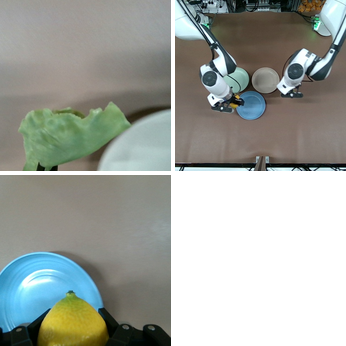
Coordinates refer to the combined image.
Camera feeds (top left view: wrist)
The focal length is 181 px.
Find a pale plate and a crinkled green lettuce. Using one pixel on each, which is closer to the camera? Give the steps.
Pale plate: at (155, 165), depth ≈ 24.4 cm
Crinkled green lettuce: at (67, 136), depth ≈ 13.5 cm
Comparison: 13.5 < 24.4
Closer to the camera: crinkled green lettuce
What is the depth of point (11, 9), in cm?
21.1
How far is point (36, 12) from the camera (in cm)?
20.9
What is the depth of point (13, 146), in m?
0.266
